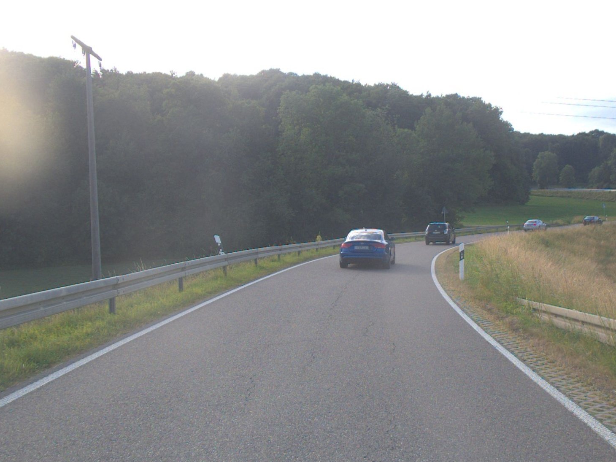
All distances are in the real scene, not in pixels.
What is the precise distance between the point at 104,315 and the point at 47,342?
2.18 metres

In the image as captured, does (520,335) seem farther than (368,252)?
No

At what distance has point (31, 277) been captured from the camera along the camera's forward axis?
81157 millimetres

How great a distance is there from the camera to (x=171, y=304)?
1284 centimetres

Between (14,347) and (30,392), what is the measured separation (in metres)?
1.69

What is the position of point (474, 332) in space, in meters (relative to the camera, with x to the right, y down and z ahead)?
(2.50, 1.45, 10.10)

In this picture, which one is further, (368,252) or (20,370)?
(368,252)

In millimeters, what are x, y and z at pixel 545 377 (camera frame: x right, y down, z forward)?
(2501, 1474, 7084)

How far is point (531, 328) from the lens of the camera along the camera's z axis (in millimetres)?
10331

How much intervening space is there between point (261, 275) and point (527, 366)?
43.5ft

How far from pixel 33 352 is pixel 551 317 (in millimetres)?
7287

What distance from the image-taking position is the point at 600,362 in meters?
7.72

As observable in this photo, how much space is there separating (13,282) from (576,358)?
78640 mm

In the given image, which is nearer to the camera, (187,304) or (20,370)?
(20,370)

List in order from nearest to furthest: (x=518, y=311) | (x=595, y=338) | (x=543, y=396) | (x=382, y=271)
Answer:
(x=543, y=396), (x=595, y=338), (x=518, y=311), (x=382, y=271)

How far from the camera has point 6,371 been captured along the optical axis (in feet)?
23.1

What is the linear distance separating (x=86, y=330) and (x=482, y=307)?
23.9 feet

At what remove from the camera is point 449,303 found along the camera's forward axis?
44.7ft

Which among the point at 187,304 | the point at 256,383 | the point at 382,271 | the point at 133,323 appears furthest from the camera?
the point at 382,271

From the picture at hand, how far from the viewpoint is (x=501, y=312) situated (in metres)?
12.3

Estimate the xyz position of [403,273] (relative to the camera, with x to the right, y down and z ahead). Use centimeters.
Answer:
(311, 131, 2195)

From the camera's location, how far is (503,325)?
10.9 metres

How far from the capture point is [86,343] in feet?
28.7
